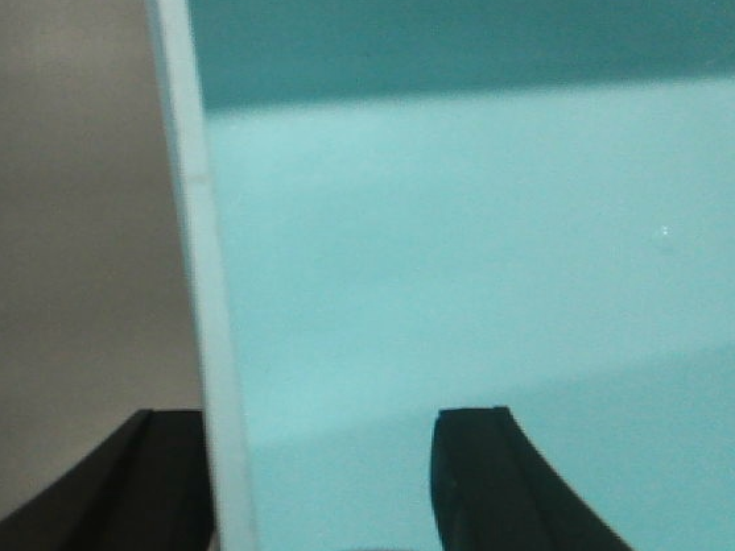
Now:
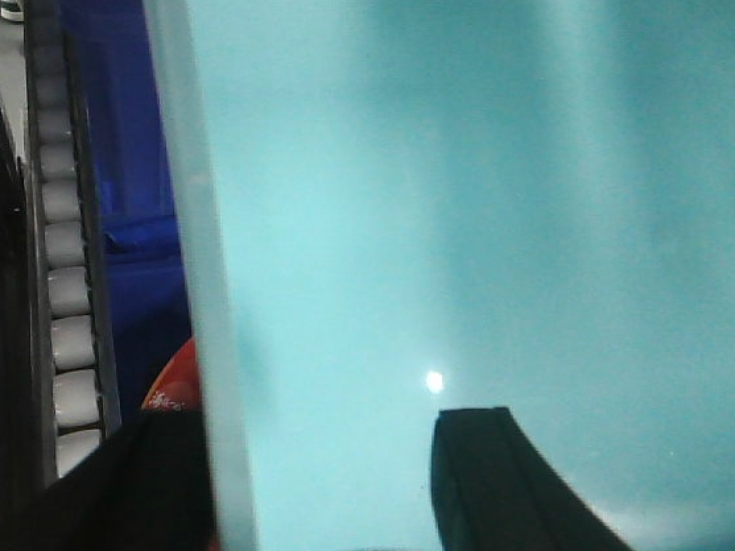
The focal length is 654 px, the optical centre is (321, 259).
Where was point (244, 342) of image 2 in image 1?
[245, 345]
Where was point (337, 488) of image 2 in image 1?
[339, 493]
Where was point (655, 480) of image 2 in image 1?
[662, 484]
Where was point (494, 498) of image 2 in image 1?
on the gripper
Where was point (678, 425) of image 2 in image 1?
[685, 428]
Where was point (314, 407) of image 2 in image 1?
[316, 412]
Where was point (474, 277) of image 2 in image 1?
[478, 279]
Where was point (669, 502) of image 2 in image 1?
[676, 507]
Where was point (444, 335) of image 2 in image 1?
[447, 338]
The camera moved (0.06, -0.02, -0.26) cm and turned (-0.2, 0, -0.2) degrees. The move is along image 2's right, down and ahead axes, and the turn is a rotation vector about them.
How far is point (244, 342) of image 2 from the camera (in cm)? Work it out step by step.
Same point in image 1: (245, 345)
Lens distortion: small
Corrected for the turn = (245, 345) rotated by (0.2, 0, 0.2) degrees = (245, 342)
Parallax in x = 245 - 244 = 1 px, too small to triangulate
Depth ≈ 22.2 cm
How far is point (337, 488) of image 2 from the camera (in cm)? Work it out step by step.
Same point in image 1: (339, 493)
Lens distortion: small
Corrected for the turn = (339, 493) rotated by (0.2, 0, 0.2) degrees = (338, 490)
Parallax in y = 490 - 488 = 2 px, too small to triangulate
Depth ≈ 21.5 cm
